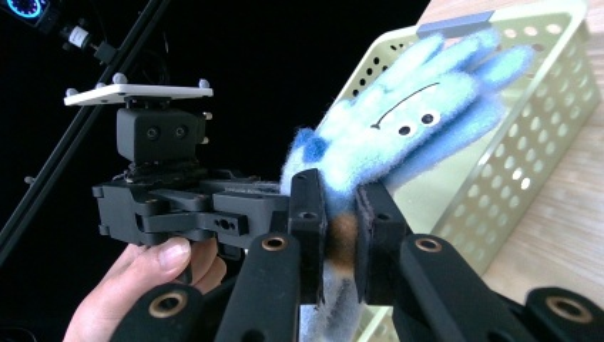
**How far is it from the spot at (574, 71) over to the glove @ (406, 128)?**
roughly 190 mm

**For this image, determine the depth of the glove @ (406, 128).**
roughly 87 mm

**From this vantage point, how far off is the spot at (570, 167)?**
roughly 219 mm

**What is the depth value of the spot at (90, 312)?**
roughly 178 mm

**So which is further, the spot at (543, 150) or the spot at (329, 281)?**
the spot at (543, 150)

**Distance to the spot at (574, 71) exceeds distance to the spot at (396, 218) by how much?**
roughly 126 mm

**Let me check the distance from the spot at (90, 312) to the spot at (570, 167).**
roughly 328 mm

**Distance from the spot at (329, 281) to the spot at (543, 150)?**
roughly 203 mm

